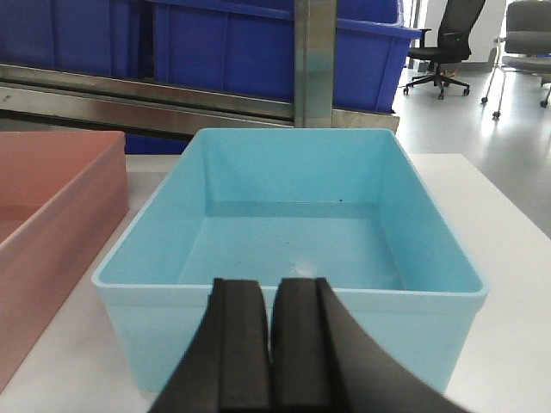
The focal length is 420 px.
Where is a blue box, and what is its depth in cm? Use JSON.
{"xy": [293, 233], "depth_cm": 48.7}
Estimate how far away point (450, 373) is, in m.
0.288
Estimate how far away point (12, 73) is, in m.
0.726
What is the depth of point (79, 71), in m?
0.725
